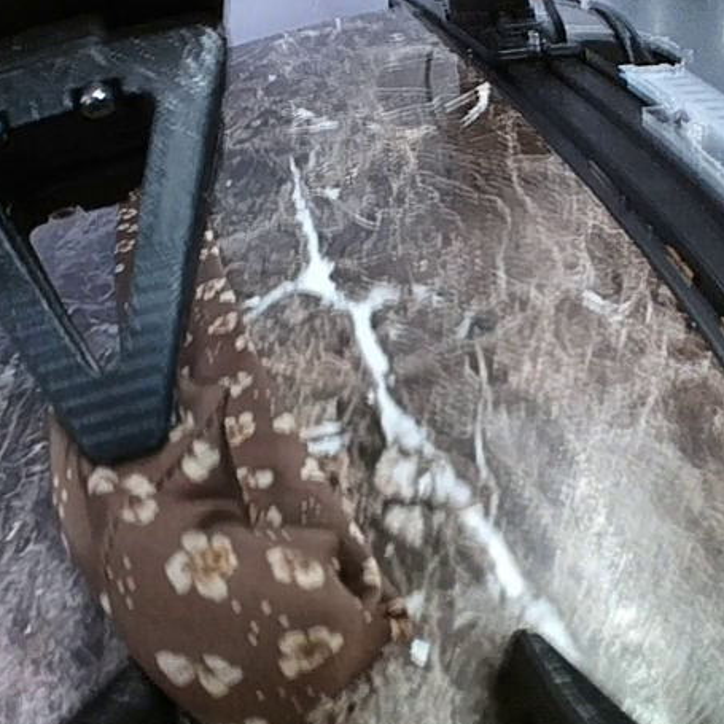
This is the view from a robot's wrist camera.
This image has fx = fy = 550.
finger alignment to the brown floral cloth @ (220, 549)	Left 1.8 centimetres, up 3.4 centimetres.
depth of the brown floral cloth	7.5 centimetres.
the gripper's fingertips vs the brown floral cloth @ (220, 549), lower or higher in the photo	Lower.
